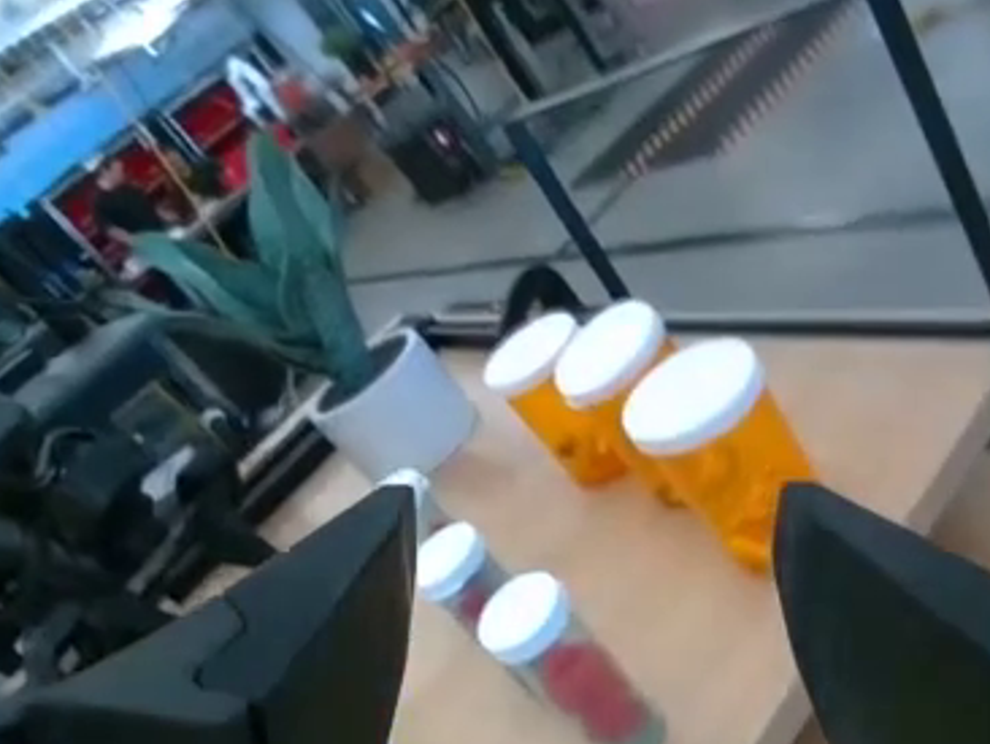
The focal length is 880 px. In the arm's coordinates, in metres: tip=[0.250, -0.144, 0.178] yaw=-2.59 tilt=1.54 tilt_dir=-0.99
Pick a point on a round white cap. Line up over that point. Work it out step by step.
Round white cap: pixel (526, 612)
Spot straight below the gripper: below the picture
Error right in the picture ≈ -0.061 m
Error up in the picture ≈ 0.105 m
Picture right, in the arm's axes = (cos(yaw), sin(yaw)) = (cos(-2.59), sin(-2.59)) = (-0.852, -0.524)
Picture up, in the arm's axes = (-sin(yaw), cos(yaw)) = (0.524, -0.852)
Move = error right × picture right + error up × picture up = -0.061 × (-0.852, -0.524) + 0.105 × (0.524, -0.852) = (0.107, -0.057) m
New position = tip + move = (0.250, -0.144) + (0.107, -0.057) = (0.357, -0.201) m
Distance to move = √(0.107² + (-0.057)²) = 0.121 m
Lined up before moving (within 0.02 m)? 0.121 ≥ 0.02, so no
